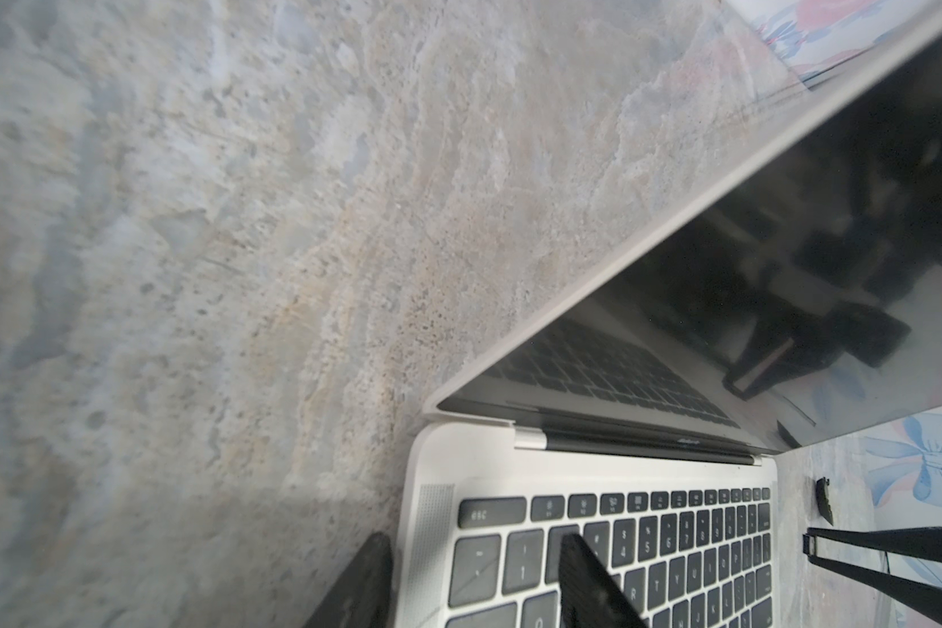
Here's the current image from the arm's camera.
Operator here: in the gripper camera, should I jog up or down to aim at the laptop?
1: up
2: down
1: up
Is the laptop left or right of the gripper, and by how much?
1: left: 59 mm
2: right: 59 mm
2: right: 59 mm
